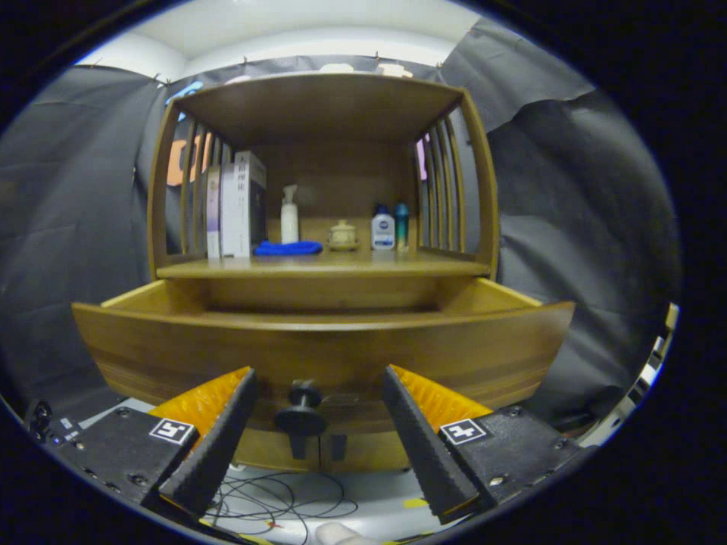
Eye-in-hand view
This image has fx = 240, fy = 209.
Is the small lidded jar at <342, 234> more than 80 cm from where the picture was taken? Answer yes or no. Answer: No.
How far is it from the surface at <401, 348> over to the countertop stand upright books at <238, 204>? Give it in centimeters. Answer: 48 cm.
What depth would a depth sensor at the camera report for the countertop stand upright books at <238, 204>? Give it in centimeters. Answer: 45 cm.
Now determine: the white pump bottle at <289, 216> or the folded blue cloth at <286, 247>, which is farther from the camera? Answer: The white pump bottle.
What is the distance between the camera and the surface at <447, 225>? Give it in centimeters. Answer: 49 cm.
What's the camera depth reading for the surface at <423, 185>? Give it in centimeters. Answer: 61 cm.
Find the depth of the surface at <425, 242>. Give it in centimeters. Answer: 64 cm.
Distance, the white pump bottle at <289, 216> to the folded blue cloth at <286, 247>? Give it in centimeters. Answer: 13 cm.
